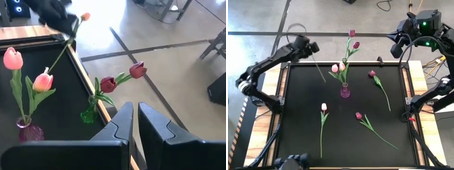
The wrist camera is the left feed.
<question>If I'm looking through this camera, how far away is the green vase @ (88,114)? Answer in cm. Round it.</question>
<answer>59 cm.</answer>
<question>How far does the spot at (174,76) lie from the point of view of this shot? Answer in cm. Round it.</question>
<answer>218 cm.</answer>
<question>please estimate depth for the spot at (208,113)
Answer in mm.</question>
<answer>1899 mm.</answer>
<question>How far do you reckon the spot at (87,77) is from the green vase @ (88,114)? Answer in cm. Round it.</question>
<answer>21 cm.</answer>
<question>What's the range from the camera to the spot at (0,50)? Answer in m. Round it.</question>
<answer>0.69 m.</answer>
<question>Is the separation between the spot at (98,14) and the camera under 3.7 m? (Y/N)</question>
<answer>Y.</answer>
